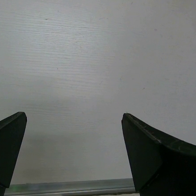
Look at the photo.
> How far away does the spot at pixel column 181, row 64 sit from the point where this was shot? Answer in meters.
About 0.380 meters
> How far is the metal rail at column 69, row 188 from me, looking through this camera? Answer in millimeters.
About 333 millimeters
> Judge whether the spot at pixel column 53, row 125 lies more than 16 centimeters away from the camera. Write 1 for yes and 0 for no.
1
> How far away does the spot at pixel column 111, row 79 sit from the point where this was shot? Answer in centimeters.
About 33.5 centimeters
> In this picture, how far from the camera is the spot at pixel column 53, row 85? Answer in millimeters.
About 302 millimeters
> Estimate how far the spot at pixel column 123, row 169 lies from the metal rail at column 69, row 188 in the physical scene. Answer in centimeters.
About 11.4 centimeters
